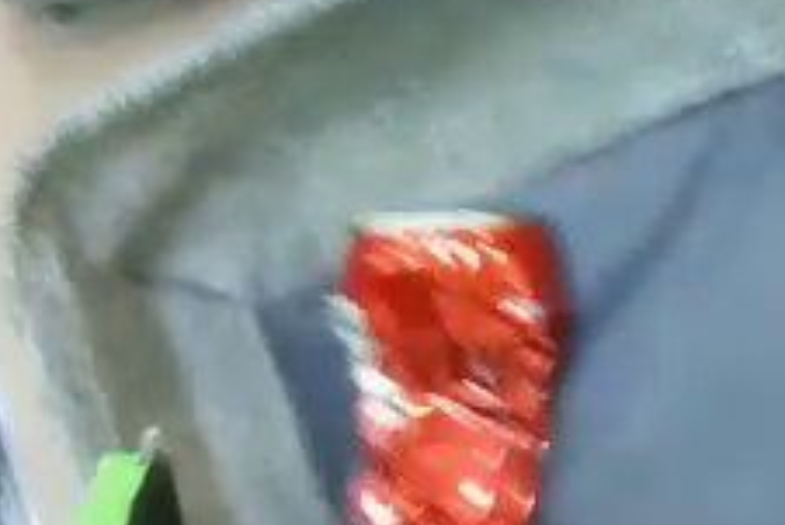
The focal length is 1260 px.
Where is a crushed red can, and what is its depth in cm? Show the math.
Position in the image: (453, 297)
Opposite edges: (356, 469), (540, 469)
Span in pixels = 540 - 356 = 184 px
Real span ≈ 4.6 cm
Depth = focal length · real span / span in pixels = 1260 · 4.6 / 184 = 31.5 cm
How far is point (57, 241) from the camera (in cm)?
29.6
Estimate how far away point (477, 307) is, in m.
0.290
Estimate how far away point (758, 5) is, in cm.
32.3
